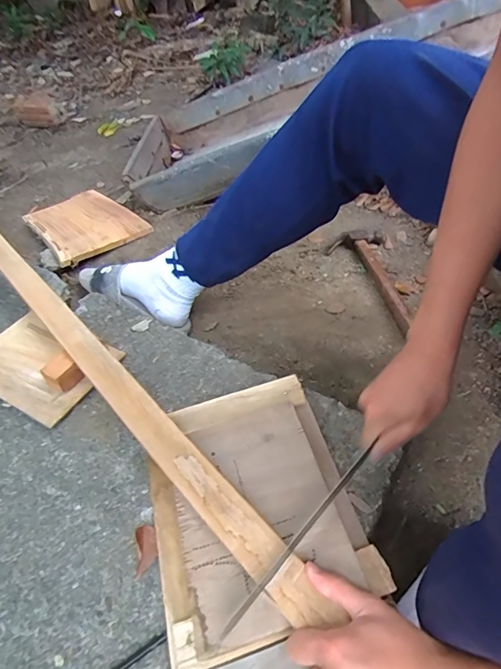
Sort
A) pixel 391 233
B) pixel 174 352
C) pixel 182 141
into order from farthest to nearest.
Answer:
pixel 182 141 > pixel 391 233 > pixel 174 352

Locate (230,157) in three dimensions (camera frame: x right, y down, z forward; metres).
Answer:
(-0.045, -0.405, 0.938)

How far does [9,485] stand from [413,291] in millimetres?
728

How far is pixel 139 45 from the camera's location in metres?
2.17

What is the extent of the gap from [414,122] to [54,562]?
2.110ft

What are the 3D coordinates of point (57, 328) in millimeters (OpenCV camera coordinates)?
(-276, -8, 582)

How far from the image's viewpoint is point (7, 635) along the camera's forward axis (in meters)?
0.40

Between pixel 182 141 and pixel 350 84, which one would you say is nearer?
pixel 350 84

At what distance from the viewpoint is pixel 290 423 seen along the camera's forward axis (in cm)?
48.5

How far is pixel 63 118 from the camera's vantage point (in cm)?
170.6

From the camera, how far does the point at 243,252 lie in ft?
2.09

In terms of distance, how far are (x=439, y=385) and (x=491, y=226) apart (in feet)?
0.52

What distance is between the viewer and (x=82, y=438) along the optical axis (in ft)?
1.80

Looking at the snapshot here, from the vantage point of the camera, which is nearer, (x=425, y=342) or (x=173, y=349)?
(x=425, y=342)

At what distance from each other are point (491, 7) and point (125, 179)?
3.120ft

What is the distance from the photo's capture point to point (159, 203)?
1.06m

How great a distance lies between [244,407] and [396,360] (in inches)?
7.70

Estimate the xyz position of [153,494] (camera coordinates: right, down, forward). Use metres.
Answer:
(-0.113, 0.188, 0.473)

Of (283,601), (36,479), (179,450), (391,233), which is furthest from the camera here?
(391,233)

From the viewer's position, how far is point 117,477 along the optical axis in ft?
1.66

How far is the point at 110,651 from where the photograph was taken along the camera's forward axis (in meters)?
0.39

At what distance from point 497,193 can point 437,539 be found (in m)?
0.40
